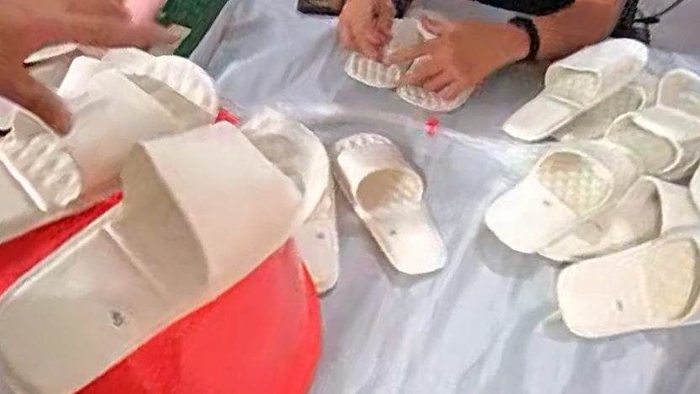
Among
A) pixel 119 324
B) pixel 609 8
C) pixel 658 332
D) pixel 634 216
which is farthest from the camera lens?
pixel 609 8

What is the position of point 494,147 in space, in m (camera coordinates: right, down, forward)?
(0.200, -0.068, 0.890)

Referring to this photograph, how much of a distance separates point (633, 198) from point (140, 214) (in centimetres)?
61.0

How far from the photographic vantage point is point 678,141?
851 mm

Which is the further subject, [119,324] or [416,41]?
[416,41]

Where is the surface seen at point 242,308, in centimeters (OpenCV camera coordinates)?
(-10.8, 11.3, 65.0)

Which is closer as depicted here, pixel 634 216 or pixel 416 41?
pixel 634 216

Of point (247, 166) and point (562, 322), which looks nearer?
point (247, 166)

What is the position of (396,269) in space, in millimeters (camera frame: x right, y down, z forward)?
(56, 87, 765)

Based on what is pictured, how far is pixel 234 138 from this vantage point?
1.599 ft

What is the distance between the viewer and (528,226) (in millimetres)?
787

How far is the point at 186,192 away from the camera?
0.473m

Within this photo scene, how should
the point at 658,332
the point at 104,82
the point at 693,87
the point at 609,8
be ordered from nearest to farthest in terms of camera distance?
1. the point at 104,82
2. the point at 658,332
3. the point at 693,87
4. the point at 609,8

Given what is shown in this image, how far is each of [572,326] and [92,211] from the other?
52.0 cm

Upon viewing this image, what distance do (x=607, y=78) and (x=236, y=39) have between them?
58.7cm

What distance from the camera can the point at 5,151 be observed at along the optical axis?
0.515 metres

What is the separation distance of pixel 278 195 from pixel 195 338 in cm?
25.0

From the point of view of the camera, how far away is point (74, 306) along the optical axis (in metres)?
0.433

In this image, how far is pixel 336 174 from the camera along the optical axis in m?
0.827

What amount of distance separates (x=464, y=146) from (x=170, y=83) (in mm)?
483

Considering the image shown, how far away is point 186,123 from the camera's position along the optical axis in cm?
50.3

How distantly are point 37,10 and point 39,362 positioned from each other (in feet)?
0.752

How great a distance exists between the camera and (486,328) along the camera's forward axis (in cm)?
72.0
